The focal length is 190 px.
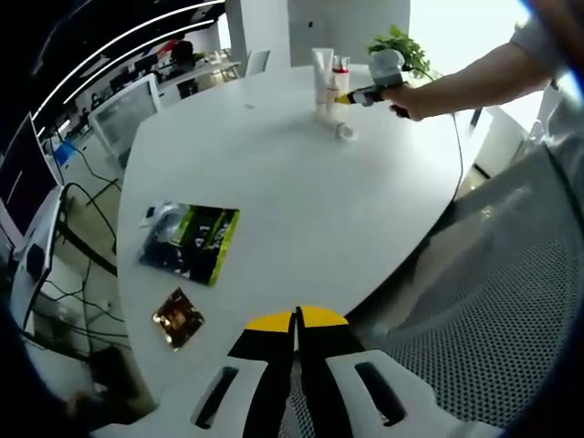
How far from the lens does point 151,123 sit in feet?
2.02

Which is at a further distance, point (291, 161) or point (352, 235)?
point (291, 161)

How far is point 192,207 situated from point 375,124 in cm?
45.4

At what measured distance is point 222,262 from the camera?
8.92 inches

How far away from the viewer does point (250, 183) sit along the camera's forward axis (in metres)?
0.31

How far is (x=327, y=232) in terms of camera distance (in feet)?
0.81

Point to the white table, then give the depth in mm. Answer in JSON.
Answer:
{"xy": [301, 201], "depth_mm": 278}

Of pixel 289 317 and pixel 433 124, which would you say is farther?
pixel 433 124

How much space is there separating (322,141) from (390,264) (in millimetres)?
272

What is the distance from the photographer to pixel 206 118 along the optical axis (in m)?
0.52

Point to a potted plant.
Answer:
(401,46)

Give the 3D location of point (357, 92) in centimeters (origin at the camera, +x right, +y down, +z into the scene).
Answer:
(12.9, -26.4, 32.8)

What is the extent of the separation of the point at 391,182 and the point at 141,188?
51.1 cm

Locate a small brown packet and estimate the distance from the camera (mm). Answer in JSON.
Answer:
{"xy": [177, 316], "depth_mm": 184}

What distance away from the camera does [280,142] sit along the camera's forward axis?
1.234 feet

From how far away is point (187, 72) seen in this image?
7.523ft

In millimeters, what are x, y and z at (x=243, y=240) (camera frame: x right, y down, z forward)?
(-68, 28, 245)

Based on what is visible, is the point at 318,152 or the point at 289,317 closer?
the point at 289,317

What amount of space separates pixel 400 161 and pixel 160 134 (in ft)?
2.37

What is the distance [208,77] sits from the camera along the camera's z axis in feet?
10.49
